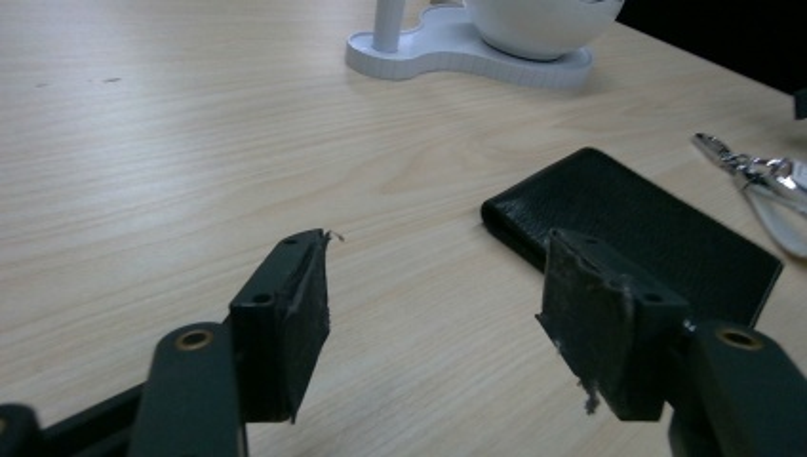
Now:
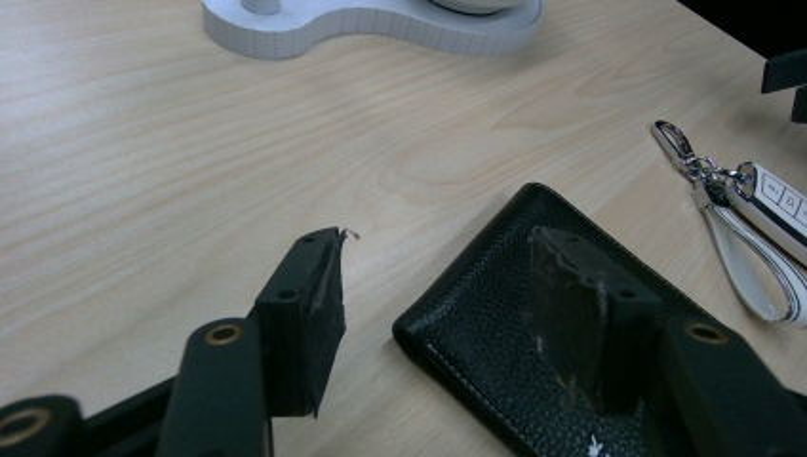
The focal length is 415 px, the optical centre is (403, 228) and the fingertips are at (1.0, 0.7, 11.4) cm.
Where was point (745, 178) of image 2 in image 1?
[781, 164]
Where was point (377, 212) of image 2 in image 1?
[466, 161]
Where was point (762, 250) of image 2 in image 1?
[800, 209]
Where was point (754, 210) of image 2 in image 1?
[792, 189]
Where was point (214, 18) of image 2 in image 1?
[354, 51]
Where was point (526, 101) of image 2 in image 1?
[580, 115]
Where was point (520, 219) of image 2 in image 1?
[576, 165]
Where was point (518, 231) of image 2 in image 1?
[575, 169]
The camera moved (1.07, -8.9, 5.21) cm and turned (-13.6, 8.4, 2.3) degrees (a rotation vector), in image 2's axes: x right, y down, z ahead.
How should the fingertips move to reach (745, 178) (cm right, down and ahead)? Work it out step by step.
In image 1: (781, 164)
Lens distortion: small
With the camera's turn undone = (781, 164) rotated by (13.6, -8.4, -2.3) degrees = (698, 57)
Disparity in y = 57 - 178 = -121 px
Pixels from centre = 57 - 228 = -171 px
Depth = (focal length × move down - pixels from centre × move ahead) / disparity = (415 × (-8.9) - (-171) × 5.21) / (-121) = (-3693.5 - (-890.91)) / (-121) = -2802.59 / (-121) = 23.2 cm
Right of the camera ≈ 19.4 cm
Down from the camera ≈ -2.9 cm
From the fingertips = (right, down, depth) - fingertips = (19.4, -2.9, 23.2) - (1.0, 0.7, 11.4) = (18.4, -3.6, 11.8) cm
Is that point where the fingertips would close? no
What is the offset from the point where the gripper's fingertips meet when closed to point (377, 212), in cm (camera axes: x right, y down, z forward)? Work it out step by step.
In image 1: (466, 161)
Lens distortion: small
With the camera's turn undone = (466, 161) rotated by (13.6, -8.4, -2.3) degrees = (402, 54)
Disparity in y = 54 - 212 = -158 px
Pixels from centre = 54 - 228 = -174 px
Depth = (focal length × move down - pixels from centre × move ahead) / disparity = (415 × (-8.9) - (-174) × 5.21) / (-158) = (-3693.5 - (-906.54)) / (-158) = -2786.96 / (-158) = 17.6 cm
Right of the camera = (x - centre x) × depth / focal length = (377 - 403) × 17.6 / 415 = -1.1 cm
Down from the camera = (y - centre y) × depth / focal length = (212 - 228) × 17.6 / 415 = -0.7 cm
From the fingertips = (right, down, depth) - fingertips = (-1.1, -0.7, 17.6) - (1.0, 0.7, 11.4) = (-2.1, -1.4, 6.2) cm
Is that point where the fingertips would close? no
